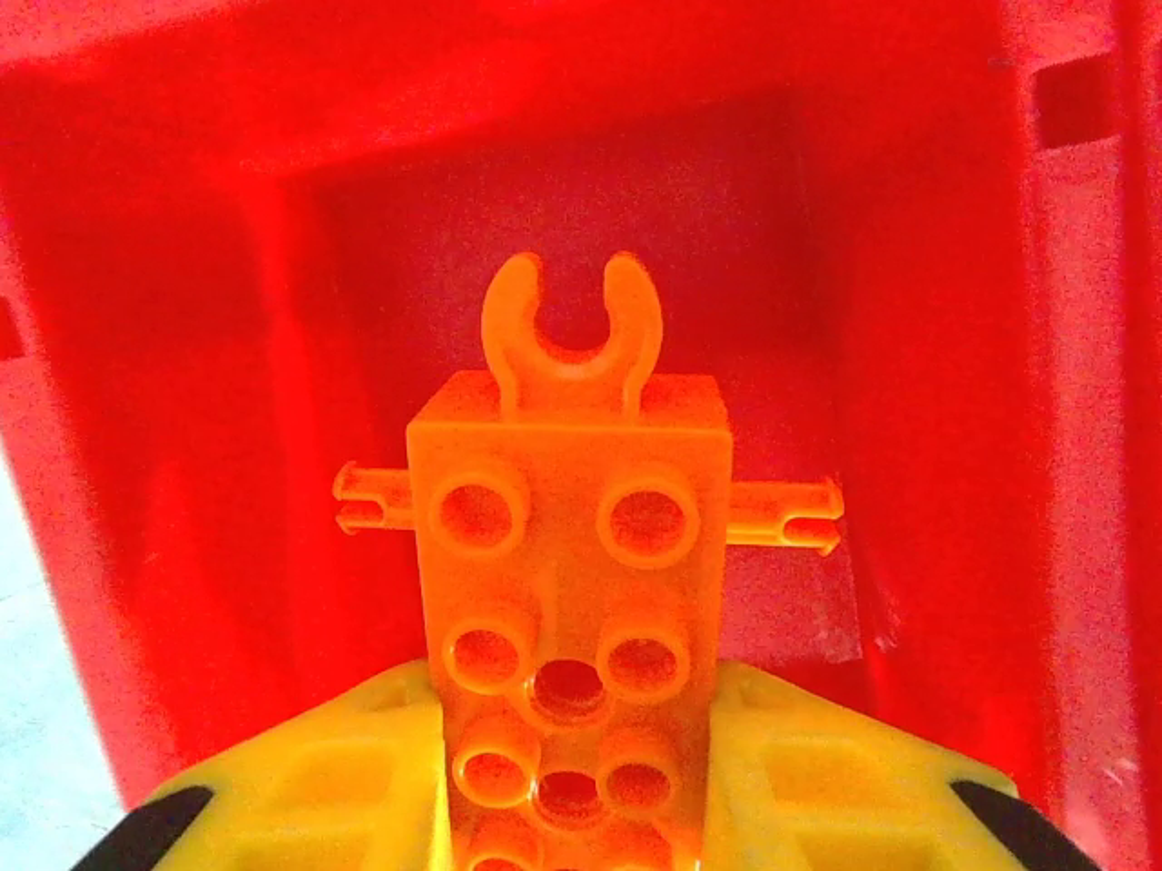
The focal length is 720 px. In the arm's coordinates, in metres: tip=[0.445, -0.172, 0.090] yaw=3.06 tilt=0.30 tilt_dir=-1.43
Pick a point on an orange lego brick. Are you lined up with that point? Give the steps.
Orange lego brick: pixel (567, 581)
Where the gripper would land: (576, 707)
Gap right in the image ≈ 0.000 m
Gap up in the image ≈ 0.023 m
Image right, in the arm's axes = (cos(yaw), sin(yaw)) = (cos(3.06), sin(3.06)) = (-0.997, 0.082)
Image up, in the arm's axes = (-sin(yaw), cos(yaw)) = (-0.082, -0.997)
Move = gap right · image right + gap up · image up = 0.000 · (-0.997, 0.082) + 0.023 · (-0.082, -0.997) = (-0.002, -0.023) m
Target = tip + move = (0.445, -0.172) + (-0.002, -0.023) = (0.443, -0.195) m
Length of the move = √((-0.002)² + (-0.023)²) = 0.023 m
Lined up (within 0.02 m)? 0.023 ≥ 0.02, so no
